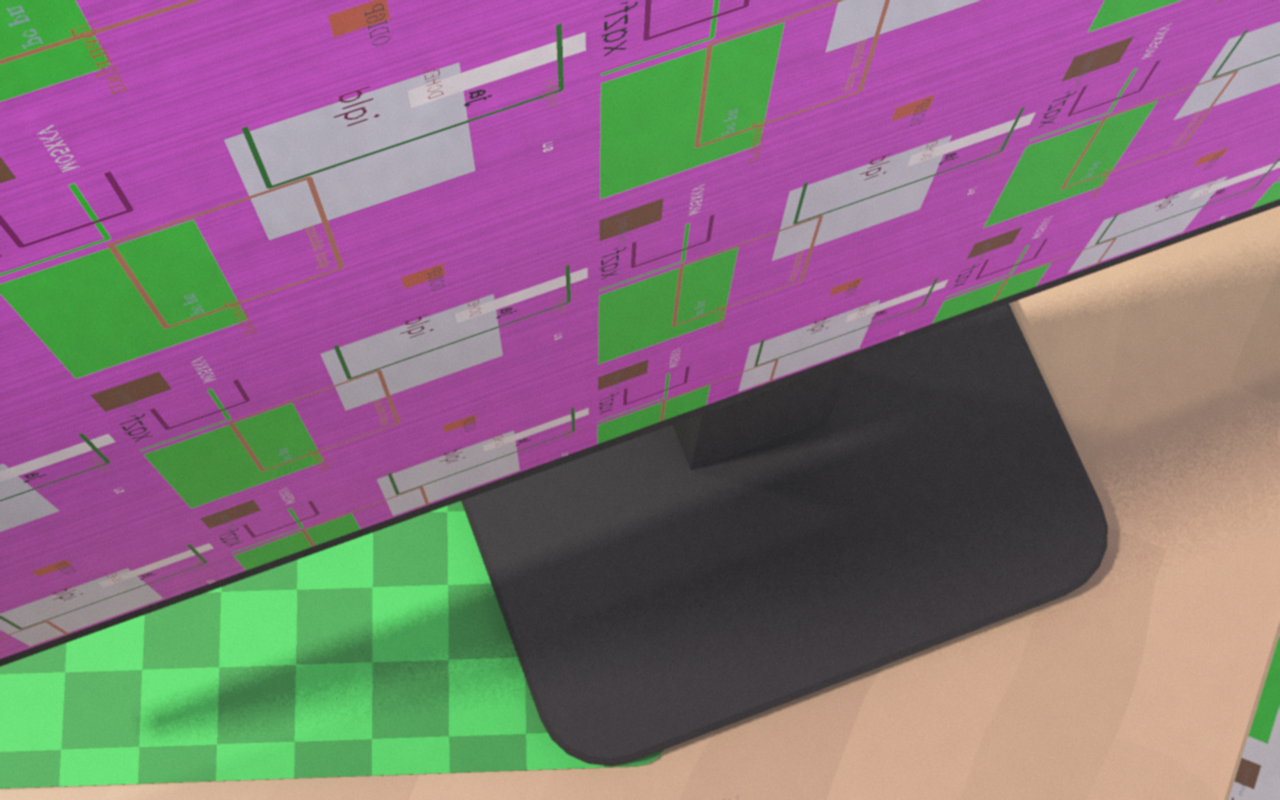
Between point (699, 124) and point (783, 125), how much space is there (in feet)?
0.079

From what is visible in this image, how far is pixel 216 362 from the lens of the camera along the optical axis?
38.5cm

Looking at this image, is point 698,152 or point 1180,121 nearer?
point 698,152

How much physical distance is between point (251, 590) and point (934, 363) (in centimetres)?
26.6

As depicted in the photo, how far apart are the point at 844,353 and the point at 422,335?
0.617 feet

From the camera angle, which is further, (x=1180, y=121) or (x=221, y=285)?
(x=1180, y=121)

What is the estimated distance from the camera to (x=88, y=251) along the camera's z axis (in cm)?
31.6

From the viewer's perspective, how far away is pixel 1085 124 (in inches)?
17.66

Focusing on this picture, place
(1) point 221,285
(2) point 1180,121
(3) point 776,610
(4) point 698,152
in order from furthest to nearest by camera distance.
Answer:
1. (3) point 776,610
2. (2) point 1180,121
3. (4) point 698,152
4. (1) point 221,285

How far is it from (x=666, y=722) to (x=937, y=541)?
11.9cm

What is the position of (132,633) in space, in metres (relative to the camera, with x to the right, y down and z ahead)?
(-0.183, 0.084, 0.671)

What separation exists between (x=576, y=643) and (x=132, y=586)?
0.192 meters

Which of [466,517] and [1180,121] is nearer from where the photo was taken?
[1180,121]

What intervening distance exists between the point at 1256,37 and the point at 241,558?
0.304m

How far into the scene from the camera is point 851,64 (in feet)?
1.188

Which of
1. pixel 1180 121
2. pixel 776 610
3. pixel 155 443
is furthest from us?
pixel 776 610

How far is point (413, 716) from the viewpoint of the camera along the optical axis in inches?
26.18

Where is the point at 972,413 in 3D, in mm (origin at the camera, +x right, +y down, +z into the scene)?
(124, 5, 692)

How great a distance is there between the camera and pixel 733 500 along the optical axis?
0.680 m

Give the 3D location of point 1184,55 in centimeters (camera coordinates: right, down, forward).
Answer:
(12.5, -7.9, 42.9)

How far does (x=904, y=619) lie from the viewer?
2.196 feet

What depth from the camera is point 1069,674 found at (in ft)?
2.222

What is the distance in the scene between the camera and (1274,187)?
0.572 meters
